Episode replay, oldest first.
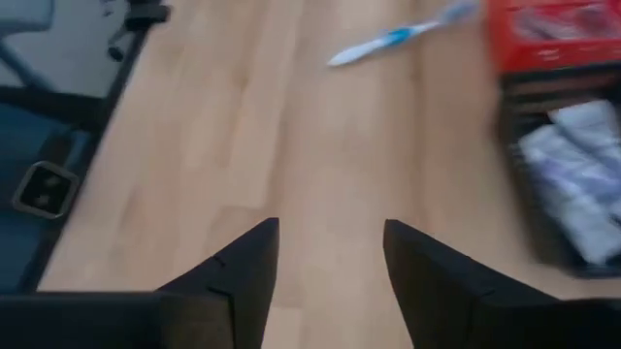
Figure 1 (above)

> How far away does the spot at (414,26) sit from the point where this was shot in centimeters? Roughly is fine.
33 cm.
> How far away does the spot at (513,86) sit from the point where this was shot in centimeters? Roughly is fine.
25 cm.
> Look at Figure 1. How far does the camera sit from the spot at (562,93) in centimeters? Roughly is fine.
26 cm.
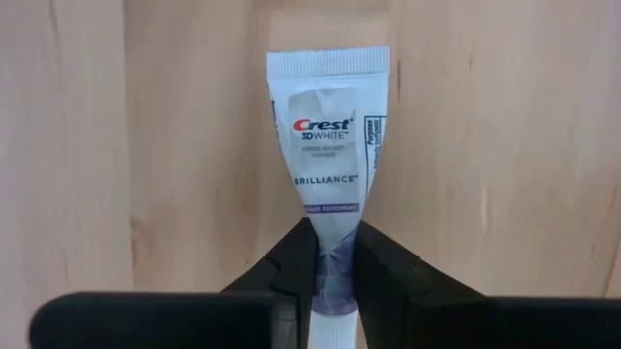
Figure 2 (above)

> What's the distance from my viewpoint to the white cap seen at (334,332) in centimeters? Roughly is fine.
10 cm.
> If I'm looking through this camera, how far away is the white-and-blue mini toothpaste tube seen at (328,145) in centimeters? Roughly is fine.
8 cm.
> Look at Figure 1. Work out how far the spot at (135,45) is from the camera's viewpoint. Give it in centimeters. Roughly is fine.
39 cm.
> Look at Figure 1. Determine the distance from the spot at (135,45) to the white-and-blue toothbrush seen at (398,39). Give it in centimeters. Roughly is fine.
32 cm.
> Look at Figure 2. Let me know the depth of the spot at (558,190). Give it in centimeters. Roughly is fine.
11 cm.
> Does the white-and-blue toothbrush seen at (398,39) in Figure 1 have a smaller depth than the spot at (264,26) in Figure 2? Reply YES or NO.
NO.
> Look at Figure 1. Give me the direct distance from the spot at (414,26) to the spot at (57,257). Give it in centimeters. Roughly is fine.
42 cm.
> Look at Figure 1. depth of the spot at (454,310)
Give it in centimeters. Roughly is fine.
6 cm.
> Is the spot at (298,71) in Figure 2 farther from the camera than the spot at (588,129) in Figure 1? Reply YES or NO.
NO.
